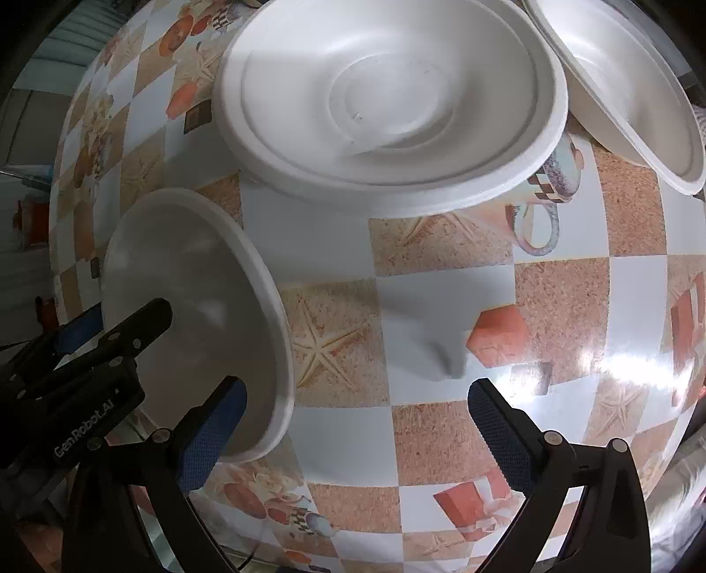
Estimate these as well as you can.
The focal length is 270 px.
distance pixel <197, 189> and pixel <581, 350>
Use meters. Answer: Just about 0.232 m.
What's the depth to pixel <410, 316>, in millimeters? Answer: It's roughly 122 mm from the lens.
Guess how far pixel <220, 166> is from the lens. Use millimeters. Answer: Roughly 124 mm from the viewpoint.
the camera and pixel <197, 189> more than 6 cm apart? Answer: Yep
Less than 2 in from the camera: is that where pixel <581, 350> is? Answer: Nope
